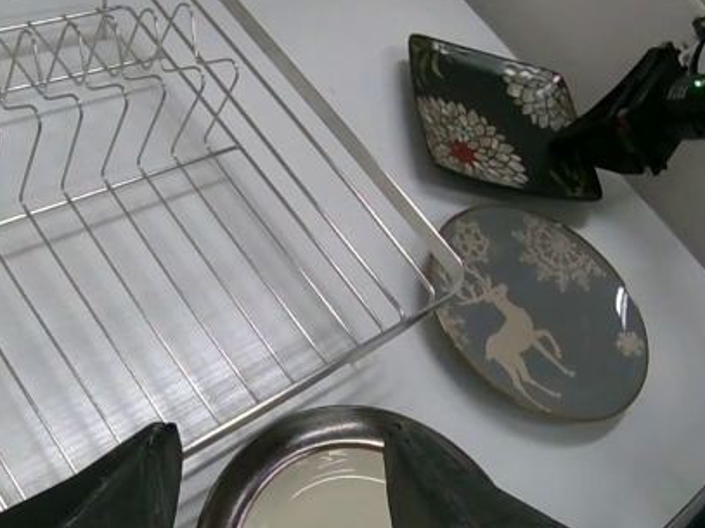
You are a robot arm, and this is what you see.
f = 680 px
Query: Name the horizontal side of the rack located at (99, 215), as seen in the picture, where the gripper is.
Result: right
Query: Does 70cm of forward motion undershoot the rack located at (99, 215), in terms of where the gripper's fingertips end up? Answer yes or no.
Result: no
